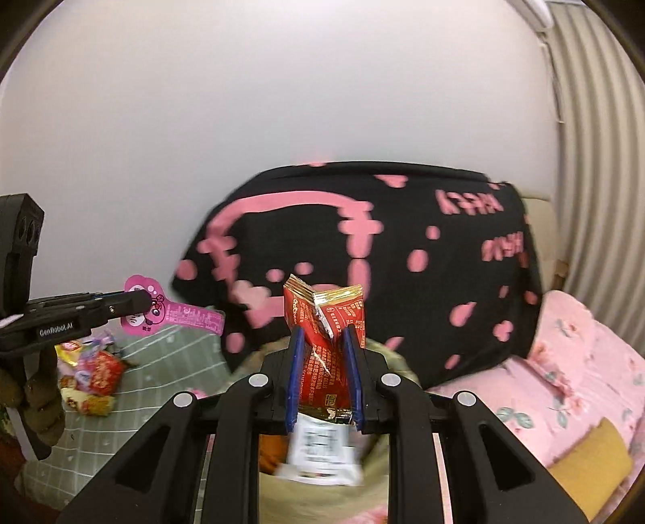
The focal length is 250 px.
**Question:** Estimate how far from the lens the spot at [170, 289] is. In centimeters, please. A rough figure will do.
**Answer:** 43

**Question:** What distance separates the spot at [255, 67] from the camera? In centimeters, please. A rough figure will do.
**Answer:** 32

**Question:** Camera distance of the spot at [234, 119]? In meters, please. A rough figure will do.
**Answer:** 0.36

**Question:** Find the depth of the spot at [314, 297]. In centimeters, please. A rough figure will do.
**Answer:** 13

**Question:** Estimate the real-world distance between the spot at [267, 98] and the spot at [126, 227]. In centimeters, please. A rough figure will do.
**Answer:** 35

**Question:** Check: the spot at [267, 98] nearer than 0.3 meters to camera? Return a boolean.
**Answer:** False

